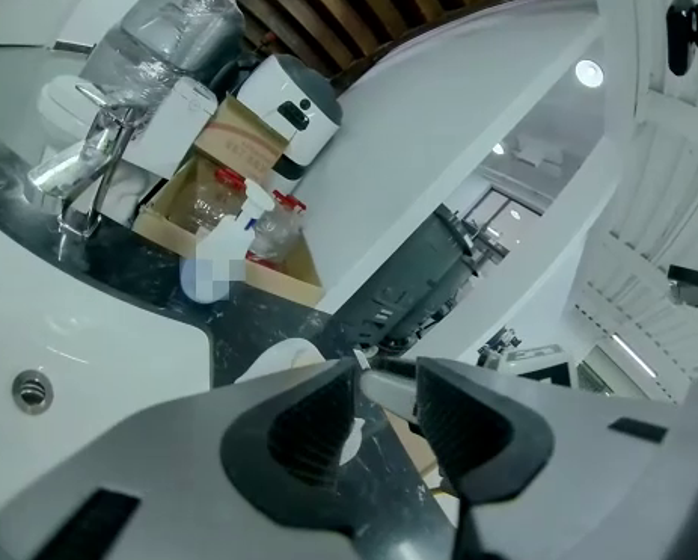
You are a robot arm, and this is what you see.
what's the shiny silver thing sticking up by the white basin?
a faucet
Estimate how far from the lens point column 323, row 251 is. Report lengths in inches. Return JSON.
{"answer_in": 35.8}
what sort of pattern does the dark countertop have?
light marble-like streaks
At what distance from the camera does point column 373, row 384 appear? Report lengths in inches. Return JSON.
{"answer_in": 7.6}
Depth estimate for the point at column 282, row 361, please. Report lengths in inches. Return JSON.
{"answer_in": 9.6}
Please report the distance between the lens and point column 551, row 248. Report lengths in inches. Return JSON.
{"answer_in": 37.9}
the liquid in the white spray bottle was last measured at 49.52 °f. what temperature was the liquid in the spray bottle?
it was last measured at 49.52 °f.
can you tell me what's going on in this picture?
a gripper with dark fingertips is held over a dark countertop next to a white sink, with a cardboard box of clear red-capped containers and a spray bottle nearby.
